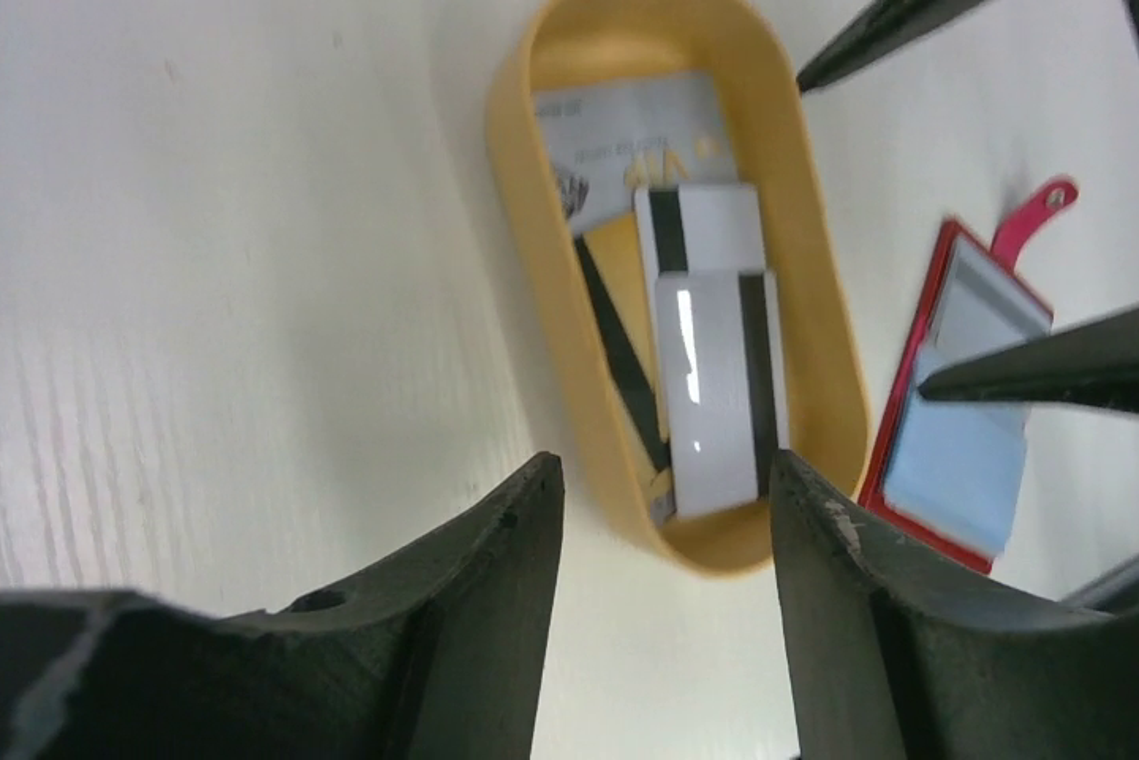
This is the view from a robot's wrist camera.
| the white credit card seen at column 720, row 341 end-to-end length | 9 cm. |
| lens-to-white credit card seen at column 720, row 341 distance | 25 cm. |
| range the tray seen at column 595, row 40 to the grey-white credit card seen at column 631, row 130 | 3 cm. |
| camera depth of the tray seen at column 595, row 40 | 23 cm. |
